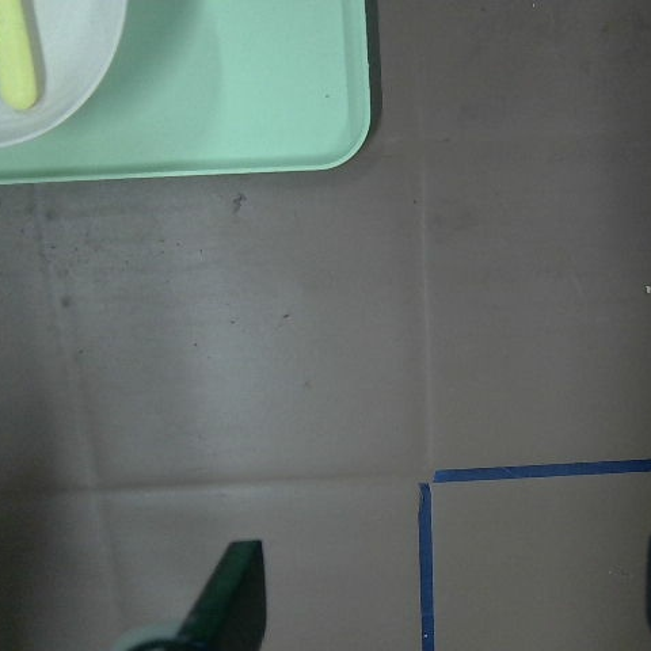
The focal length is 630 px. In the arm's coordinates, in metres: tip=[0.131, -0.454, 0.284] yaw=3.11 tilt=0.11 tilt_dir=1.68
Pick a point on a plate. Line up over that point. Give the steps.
Plate: pixel (75, 33)
Going straight down, the gripper lands at: (417, 328)
Offset right in the picture ≈ -0.207 m
Offset up in the picture ≈ 0.192 m
Picture right, in the arm's axes = (cos(yaw), sin(yaw)) = (cos(3.11), sin(3.11)) = (-1.000, 0.032)
Picture up, in the arm's axes = (-sin(yaw), cos(yaw)) = (-0.032, -1.000)
Move = offset right * picture right + offset up * picture up = -0.207 * (-1.000, 0.032) + 0.192 * (-0.032, -1.000) = (0.201, -0.199) m
New position = tip + move = (0.131, -0.454) + (0.201, -0.199) = (0.332, -0.653) m
Distance to move = sqrt(0.201^2 + (-0.199)^2) = 0.283 m
Lined up already (within 0.02 m)? 0.283 >= 0.02, so no
